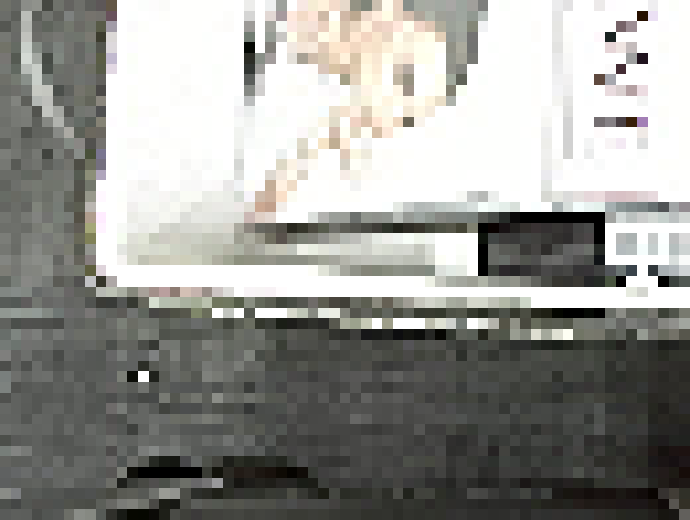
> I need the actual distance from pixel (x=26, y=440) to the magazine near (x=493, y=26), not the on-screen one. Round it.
61 cm.
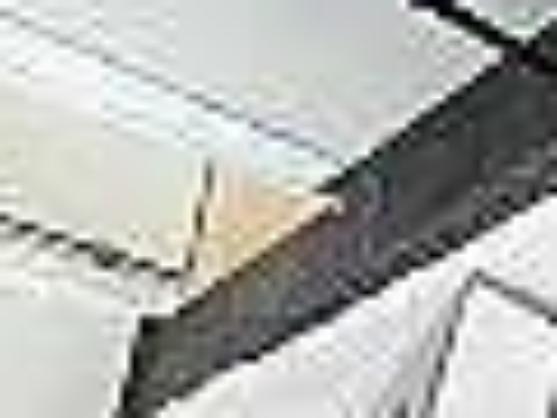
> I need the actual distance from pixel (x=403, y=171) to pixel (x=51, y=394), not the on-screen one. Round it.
171 cm.
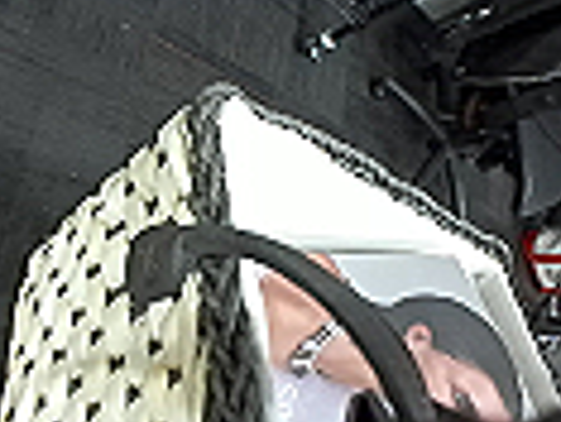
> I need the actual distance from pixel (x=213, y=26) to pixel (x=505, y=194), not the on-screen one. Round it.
178 cm.
